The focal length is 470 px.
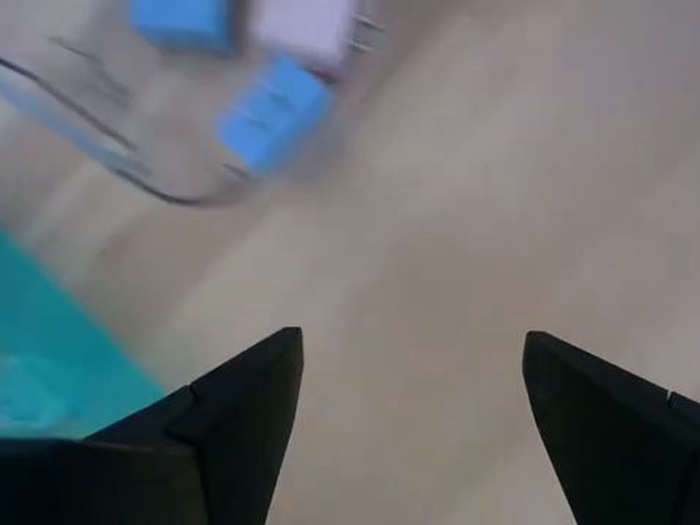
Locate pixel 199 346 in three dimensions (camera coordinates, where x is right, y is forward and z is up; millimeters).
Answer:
(-85, 268, -47)

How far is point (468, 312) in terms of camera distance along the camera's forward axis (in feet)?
0.84

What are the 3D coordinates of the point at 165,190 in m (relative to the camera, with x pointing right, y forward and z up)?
(-0.102, 0.265, 0.040)

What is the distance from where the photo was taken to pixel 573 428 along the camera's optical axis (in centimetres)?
8.2

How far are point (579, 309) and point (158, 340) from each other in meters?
0.23

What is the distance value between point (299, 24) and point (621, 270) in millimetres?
208

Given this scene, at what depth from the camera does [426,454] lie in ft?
0.85

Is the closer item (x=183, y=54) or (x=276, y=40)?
(x=276, y=40)

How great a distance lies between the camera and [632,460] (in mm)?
66

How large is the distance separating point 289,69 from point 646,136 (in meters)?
0.19

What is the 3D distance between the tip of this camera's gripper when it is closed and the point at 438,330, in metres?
0.15

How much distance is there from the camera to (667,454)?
5.9cm

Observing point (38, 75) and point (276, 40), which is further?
point (38, 75)

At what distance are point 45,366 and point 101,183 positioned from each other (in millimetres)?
110

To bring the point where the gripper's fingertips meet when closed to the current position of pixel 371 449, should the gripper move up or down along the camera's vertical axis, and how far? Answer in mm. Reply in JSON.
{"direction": "down", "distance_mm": 85}

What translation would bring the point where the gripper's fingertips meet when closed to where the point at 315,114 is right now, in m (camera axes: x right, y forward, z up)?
(-0.029, 0.093, 0.083)

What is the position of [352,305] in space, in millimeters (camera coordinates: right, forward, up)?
(1, 260, -24)

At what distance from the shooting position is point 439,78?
0.25m

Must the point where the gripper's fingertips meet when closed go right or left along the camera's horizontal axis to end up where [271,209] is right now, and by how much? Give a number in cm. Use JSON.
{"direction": "left", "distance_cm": 5.7}

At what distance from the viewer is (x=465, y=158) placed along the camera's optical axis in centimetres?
25.1

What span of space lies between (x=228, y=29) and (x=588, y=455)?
0.799 ft

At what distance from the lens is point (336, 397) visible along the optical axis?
0.26 metres

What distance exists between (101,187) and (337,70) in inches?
5.76

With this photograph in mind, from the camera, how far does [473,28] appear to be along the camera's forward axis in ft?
0.81
